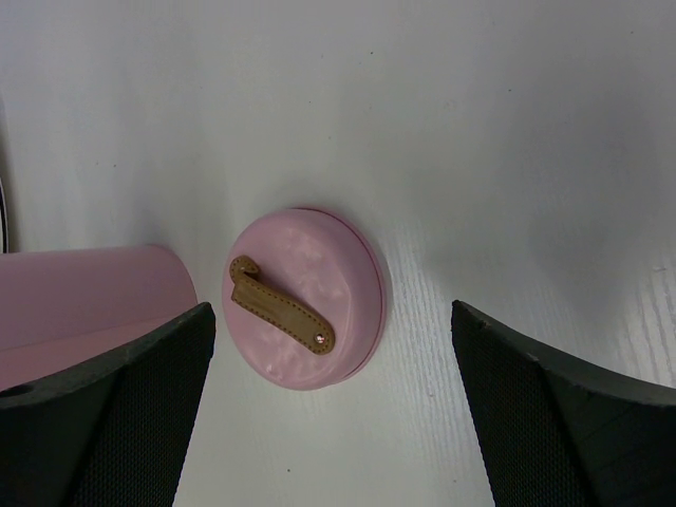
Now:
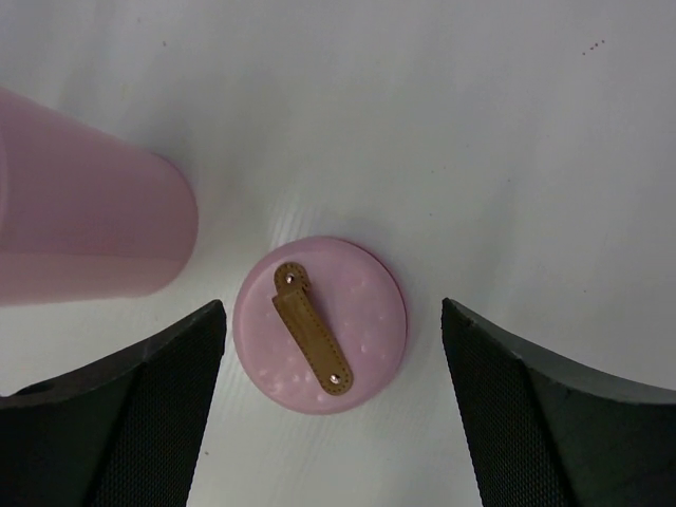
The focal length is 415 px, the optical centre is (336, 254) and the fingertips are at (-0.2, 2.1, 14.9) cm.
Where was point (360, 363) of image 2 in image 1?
[334, 313]
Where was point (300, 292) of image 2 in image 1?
[248, 279]
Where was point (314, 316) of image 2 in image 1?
[272, 293]
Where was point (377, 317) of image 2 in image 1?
[330, 262]
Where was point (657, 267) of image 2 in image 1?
out of view
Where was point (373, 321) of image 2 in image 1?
[328, 268]
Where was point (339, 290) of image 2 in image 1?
[285, 258]
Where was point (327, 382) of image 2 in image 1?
[315, 345]
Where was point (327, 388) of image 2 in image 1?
[317, 350]
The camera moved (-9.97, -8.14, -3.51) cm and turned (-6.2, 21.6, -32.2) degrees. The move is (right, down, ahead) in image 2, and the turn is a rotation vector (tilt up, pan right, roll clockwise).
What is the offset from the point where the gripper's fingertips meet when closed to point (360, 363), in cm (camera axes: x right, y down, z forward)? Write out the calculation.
Same point in image 1: (334, 313)
Lens distortion: small
Without the rotation = (334, 313) rotated by (6.2, -21.6, 32.2) degrees = (157, 216)
Disparity in x = 157 − 360 = -203 px
Pixels from centre = 157 − 336 = -179 px
Depth = (focal length × move right − pixels from centre × move ahead) ÷ disparity = (415 × (-9.97) − (-179) × (-3.51)) ÷ (-203) = (-4137.55 − 628.29) ÷ (-203) = -4765.84 ÷ (-203) = 23.5 cm
Right of the camera = (x − centre x) × depth ÷ focal length = (360 − 336) × 23.5 ÷ 415 = 1.4 cm
Down from the camera = (y − centre y) × depth ÷ focal length = (363 − 254) × 23.5 ÷ 415 = 6.2 cm
From the fingertips = (right, down, depth) − fingertips = (1.4, 6.2, 23.5) − (-0.2, 2.1, 14.9) = (1.6, 4.1, 8.6) cm
Between the fingers? no
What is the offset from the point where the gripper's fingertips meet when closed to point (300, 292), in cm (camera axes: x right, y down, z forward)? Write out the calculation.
Same point in image 1: (248, 279)
Lens distortion: small
Without the rotation = (248, 279) rotated by (6.2, -21.6, 32.2) degrees = (82, 128)
Disparity in x = 82 − 300 = -218 px
Pixels from centre = 82 − 336 = -254 px
Depth = (focal length × move right − pixels from centre × move ahead) ÷ disparity = (415 × (-9.97) − (-254) × (-3.51)) ÷ (-218) = (-4137.55 − 891.54) ÷ (-218) = -5029.09 ÷ (-218) = 23.1 cm
Right of the camera = (x − centre x) × depth ÷ focal length = (300 − 336) × 23.1 ÷ 415 = -2.0 cm
Down from the camera = (y − centre y) × depth ÷ focal length = (292 − 254) × 23.1 ÷ 415 = 2.1 cm
From the fingertips = (right, down, depth) − fingertips = (-2.0, 2.1, 23.1) − (-0.2, 2.1, 14.9) = (-1.8, 0.0, 8.2) cm
Between the fingers? no
